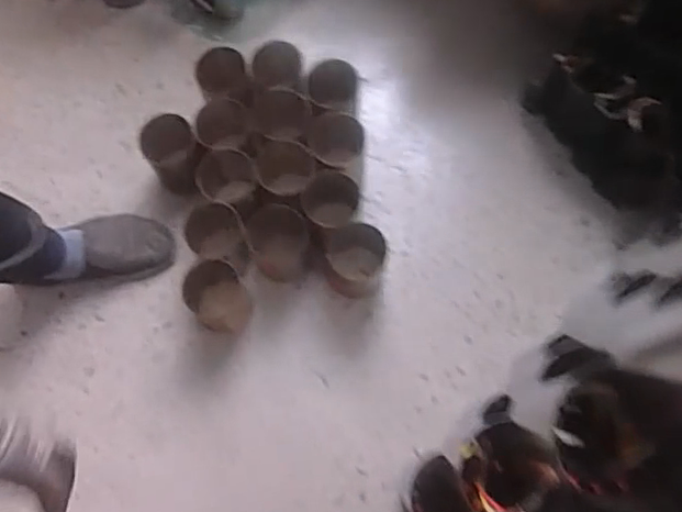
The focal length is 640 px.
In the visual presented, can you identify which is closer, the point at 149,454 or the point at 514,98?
the point at 149,454

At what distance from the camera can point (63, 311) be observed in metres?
1.067

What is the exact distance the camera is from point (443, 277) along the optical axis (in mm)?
1093

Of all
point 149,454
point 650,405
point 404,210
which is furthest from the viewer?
point 404,210

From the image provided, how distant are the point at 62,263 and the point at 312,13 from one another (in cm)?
65.4

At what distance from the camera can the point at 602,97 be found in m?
1.028

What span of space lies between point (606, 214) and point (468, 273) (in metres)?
0.252

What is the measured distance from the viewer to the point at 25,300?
106.7 cm

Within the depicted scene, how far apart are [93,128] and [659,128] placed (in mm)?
961

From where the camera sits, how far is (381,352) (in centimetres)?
103.7

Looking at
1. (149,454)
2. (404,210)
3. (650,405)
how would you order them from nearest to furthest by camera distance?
(650,405)
(149,454)
(404,210)

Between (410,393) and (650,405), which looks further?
(410,393)

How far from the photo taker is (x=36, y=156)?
3.789 feet

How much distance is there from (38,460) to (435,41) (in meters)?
0.991

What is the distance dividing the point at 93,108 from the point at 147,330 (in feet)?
1.438

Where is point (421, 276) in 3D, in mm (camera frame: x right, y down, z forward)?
(136, 35, 1088)

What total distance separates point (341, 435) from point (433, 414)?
15.2 centimetres

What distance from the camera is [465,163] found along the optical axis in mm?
1138

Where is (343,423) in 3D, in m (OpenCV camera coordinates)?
(0.003, 0.268, 1.020)

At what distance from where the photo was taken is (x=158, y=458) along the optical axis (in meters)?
1.013

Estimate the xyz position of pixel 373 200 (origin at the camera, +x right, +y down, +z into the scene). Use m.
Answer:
(0.058, -0.098, 1.128)

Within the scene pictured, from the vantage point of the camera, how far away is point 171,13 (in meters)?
1.230
